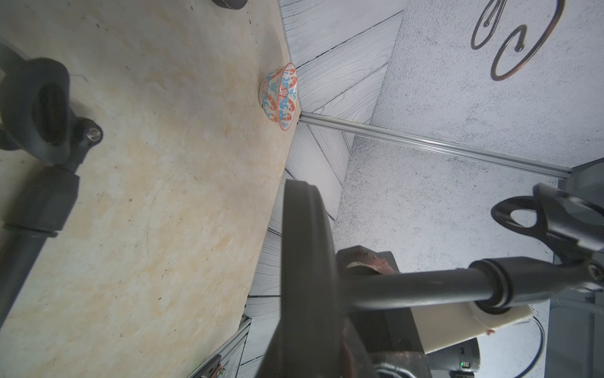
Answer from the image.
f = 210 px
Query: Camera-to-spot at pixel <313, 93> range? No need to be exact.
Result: 70 centimetres
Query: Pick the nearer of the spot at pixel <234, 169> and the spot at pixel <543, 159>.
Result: The spot at pixel <234, 169>
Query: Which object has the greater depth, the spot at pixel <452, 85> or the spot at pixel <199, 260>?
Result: The spot at pixel <452, 85>
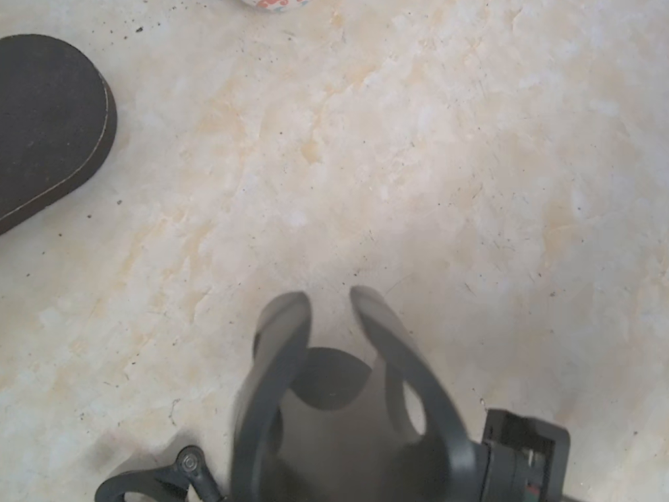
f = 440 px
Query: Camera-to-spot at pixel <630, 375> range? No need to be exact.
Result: 33 centimetres
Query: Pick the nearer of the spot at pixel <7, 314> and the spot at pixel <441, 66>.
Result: The spot at pixel <7, 314>
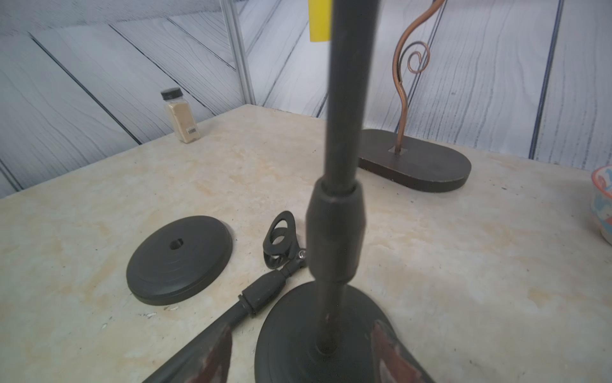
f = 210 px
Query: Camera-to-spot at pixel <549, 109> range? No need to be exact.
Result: 34 centimetres
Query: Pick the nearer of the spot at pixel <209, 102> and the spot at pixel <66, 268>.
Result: The spot at pixel <66, 268>
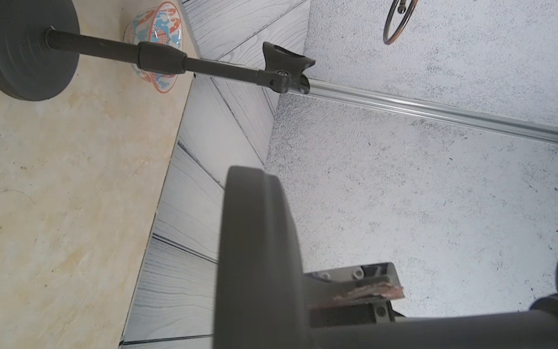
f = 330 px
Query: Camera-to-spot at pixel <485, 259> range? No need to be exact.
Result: 83 centimetres
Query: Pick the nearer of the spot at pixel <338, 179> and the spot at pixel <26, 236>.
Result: The spot at pixel <26, 236>
